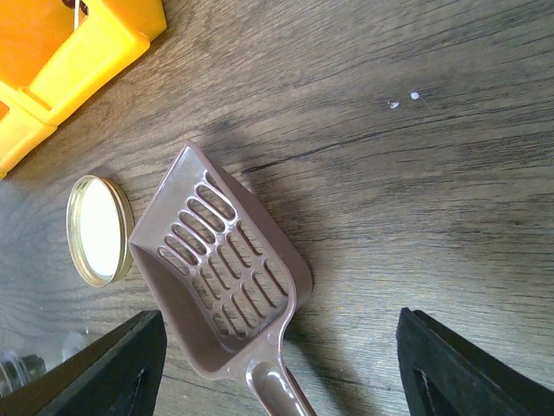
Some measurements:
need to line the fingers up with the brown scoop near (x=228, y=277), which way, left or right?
Left, as far as I can tell.
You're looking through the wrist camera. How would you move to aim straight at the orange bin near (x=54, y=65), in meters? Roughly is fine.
Adjust 0.14m to the left and 0.06m up.
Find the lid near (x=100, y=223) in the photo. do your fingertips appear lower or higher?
The fingertips are lower in the photo.
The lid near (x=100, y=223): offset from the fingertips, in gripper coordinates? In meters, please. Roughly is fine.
Go 0.14m to the left, 0.05m down and 0.16m forward.
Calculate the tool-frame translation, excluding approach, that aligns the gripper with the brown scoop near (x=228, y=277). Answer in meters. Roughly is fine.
Move 0.03m to the left and 0.04m down.
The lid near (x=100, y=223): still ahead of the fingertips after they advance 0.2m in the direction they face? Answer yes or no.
no
